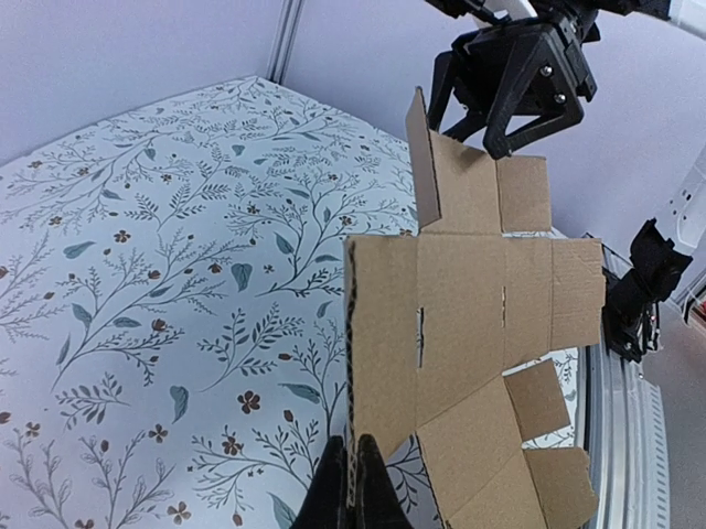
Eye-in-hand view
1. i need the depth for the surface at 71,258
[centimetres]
The camera is separated from the surface at 71,258 by 27.4 cm.
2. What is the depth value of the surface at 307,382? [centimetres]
The surface at 307,382 has a depth from the camera of 27.1 cm.
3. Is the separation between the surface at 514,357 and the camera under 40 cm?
Yep
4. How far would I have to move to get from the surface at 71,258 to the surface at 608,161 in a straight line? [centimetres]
Taking depth into account, the surface at 71,258 and the surface at 608,161 are 79.9 cm apart.
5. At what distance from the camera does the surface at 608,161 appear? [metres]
The distance between the lens and the surface at 608,161 is 0.562 m.
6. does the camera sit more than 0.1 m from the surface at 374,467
Nope
